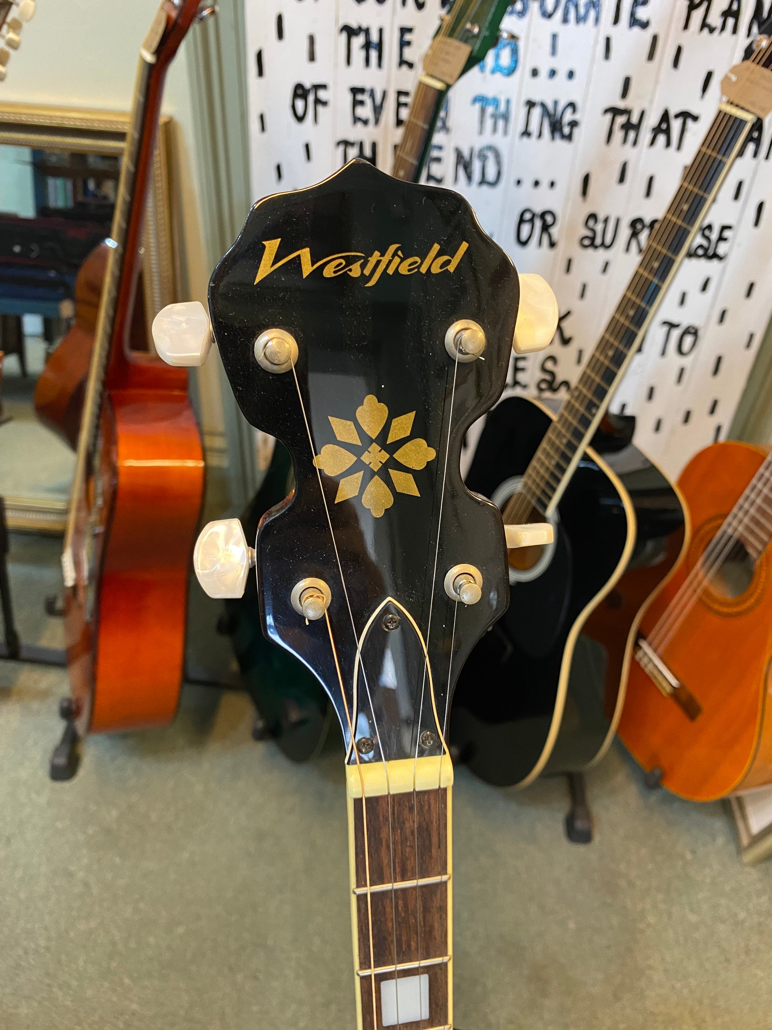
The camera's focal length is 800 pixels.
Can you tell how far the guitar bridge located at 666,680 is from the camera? 90.3 centimeters
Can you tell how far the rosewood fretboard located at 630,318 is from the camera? 74.9 centimeters
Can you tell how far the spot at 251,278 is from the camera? 46.7 centimeters
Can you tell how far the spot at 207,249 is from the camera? 103.0 centimeters
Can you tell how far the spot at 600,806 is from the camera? 94.4 centimeters
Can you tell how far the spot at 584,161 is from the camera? 91.1 centimeters
